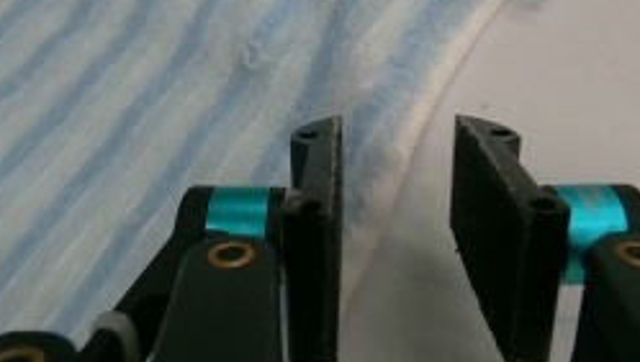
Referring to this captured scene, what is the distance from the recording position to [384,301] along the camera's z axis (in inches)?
4.41

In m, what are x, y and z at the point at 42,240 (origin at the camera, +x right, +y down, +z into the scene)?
(-0.061, 0.013, 0.127)

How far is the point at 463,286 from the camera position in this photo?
111 mm

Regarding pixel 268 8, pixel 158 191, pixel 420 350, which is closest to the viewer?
pixel 420 350

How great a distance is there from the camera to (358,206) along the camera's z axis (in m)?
0.121

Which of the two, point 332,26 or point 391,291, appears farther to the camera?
point 332,26

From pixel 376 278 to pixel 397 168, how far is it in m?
0.026

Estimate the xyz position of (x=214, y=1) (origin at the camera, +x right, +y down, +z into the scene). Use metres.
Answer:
(-0.029, -0.050, 0.154)

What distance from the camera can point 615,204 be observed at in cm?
7.4

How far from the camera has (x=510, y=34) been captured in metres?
0.138

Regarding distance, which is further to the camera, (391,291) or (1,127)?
(1,127)

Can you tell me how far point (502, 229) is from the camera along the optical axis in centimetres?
7.5

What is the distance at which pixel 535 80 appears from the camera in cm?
13.1

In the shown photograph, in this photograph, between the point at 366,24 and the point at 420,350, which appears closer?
the point at 420,350

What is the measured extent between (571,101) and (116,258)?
0.355 ft

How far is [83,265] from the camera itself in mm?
123

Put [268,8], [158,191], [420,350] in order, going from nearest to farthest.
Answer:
[420,350] < [158,191] < [268,8]

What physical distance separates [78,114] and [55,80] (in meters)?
0.014

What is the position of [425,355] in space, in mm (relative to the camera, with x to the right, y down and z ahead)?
(20, 33, 107)

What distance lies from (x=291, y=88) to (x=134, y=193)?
44mm

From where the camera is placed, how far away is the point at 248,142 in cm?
13.2

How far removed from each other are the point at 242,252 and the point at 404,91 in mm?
76

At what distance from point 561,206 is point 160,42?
0.116 metres
